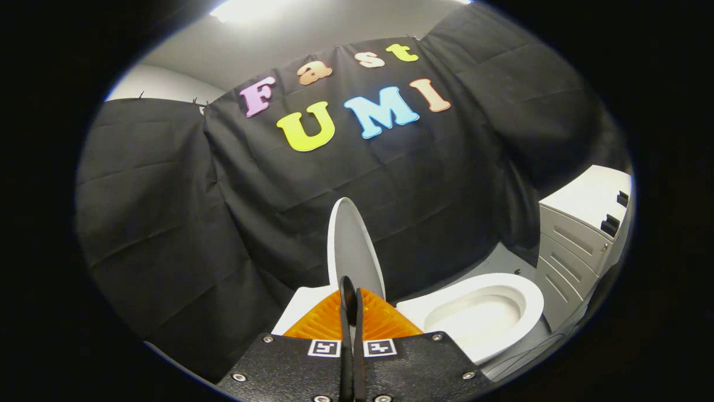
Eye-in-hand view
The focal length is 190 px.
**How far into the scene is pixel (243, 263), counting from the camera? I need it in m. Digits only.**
0.830

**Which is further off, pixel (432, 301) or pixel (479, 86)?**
pixel (479, 86)

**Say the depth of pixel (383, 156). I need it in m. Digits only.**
0.975

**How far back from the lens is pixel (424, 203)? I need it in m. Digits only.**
1.001

